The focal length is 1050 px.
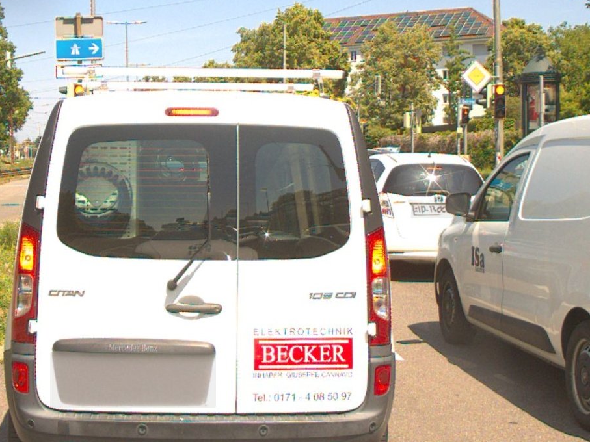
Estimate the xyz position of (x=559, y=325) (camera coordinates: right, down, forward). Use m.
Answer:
(1.61, 0.60, 6.70)

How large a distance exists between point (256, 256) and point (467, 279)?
4.55 metres

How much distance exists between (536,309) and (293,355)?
3.05 meters

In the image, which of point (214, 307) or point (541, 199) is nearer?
point (214, 307)

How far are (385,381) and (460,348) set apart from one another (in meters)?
4.52

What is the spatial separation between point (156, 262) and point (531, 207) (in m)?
3.64

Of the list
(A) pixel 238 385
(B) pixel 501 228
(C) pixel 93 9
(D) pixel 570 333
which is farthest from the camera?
(C) pixel 93 9

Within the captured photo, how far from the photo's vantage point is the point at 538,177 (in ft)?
24.0

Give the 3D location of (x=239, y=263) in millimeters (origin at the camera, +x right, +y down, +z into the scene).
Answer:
(-232, 167, 4367)

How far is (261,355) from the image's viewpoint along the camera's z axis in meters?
4.42

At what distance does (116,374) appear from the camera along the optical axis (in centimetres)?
428

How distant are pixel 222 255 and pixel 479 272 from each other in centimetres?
421

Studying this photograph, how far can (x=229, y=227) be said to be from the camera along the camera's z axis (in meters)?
4.38

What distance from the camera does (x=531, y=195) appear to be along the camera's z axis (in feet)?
24.0

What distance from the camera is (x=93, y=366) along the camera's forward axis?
4.28 meters

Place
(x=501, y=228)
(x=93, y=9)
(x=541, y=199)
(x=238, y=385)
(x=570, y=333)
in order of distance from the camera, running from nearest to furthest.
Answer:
(x=238, y=385) → (x=570, y=333) → (x=541, y=199) → (x=501, y=228) → (x=93, y=9)

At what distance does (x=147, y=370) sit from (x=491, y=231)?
4.33 meters

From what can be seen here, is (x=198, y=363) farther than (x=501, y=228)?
No

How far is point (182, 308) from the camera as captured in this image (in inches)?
172

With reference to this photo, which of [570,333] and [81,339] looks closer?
[81,339]

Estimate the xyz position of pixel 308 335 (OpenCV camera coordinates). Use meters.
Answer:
(0.05, 0.46, 4.46)

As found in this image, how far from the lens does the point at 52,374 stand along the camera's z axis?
4.33m

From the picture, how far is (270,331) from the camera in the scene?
439 cm
